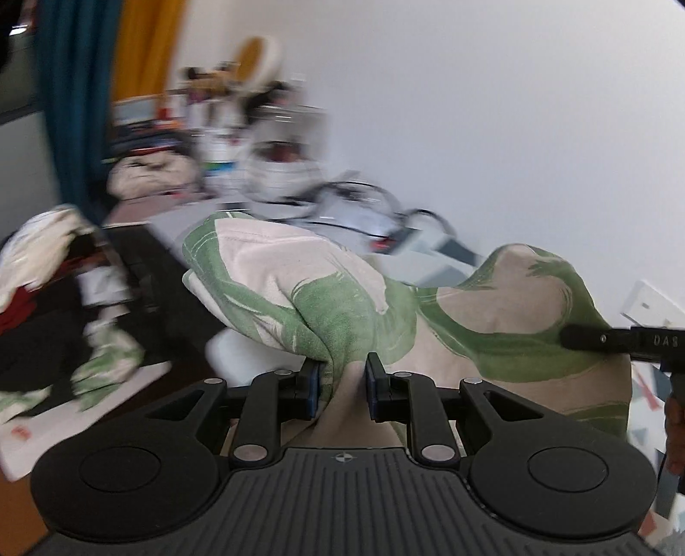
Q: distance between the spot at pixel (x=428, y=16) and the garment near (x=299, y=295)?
32.2 in.
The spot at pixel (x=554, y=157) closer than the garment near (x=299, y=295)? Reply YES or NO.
NO.
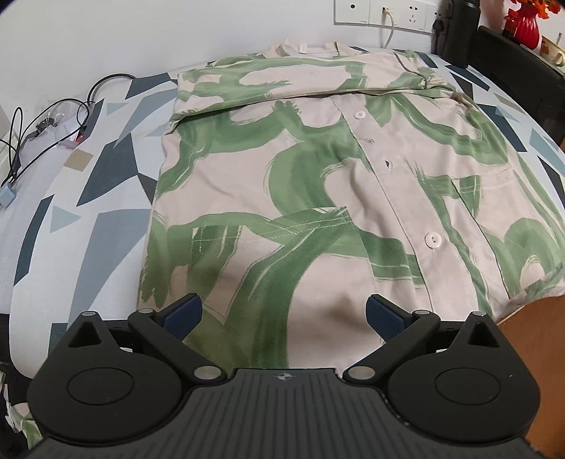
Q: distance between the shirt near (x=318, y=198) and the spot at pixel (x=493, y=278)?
7.3 in.
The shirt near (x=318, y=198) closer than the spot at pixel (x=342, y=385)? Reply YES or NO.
NO.
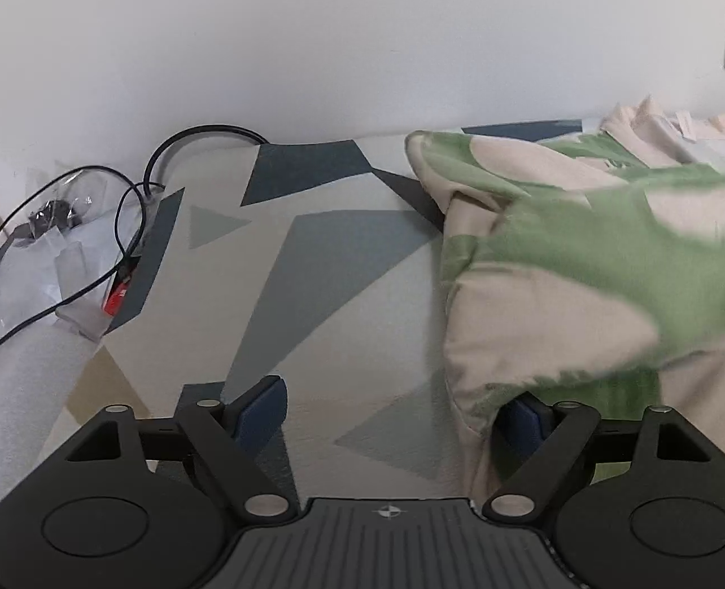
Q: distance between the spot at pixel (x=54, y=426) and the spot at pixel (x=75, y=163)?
12.7 in.
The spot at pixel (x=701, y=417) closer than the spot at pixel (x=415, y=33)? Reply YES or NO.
YES.
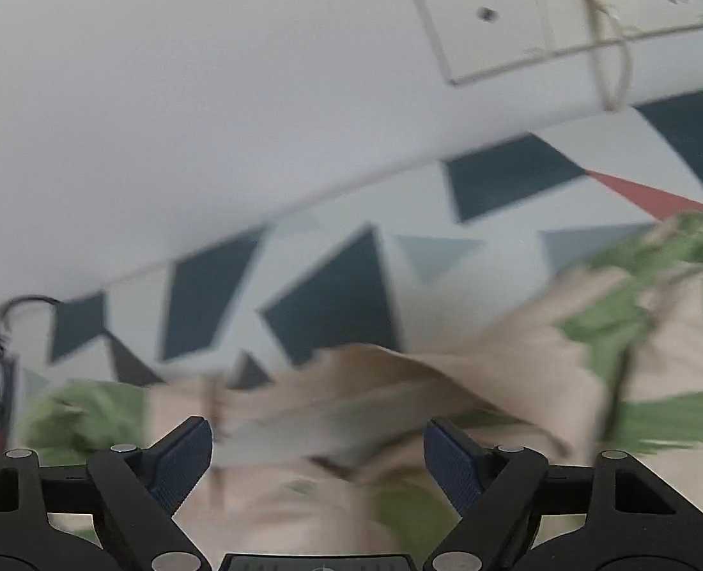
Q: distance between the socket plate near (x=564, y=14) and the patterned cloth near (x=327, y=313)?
11.5 in.
